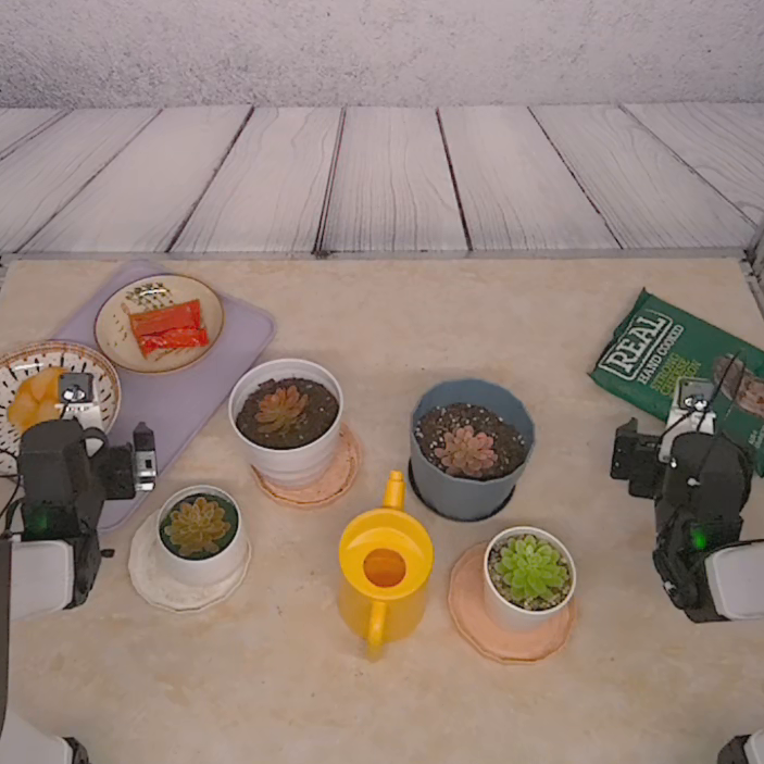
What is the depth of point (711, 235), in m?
1.250
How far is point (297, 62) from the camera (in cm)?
103.1
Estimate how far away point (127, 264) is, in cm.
123.5
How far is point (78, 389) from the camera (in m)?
0.832
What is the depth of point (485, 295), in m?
1.194
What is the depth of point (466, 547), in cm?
92.9
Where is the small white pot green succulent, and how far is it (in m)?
(529, 573), 0.799 m
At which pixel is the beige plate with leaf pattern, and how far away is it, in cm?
(159, 323), 112.1 cm
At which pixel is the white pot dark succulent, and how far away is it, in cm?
(286, 413), 92.9 cm
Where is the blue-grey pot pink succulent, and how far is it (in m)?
(473, 438), 0.908 m
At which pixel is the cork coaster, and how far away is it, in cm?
(340, 476), 99.0 cm
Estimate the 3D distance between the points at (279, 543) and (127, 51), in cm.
62.5
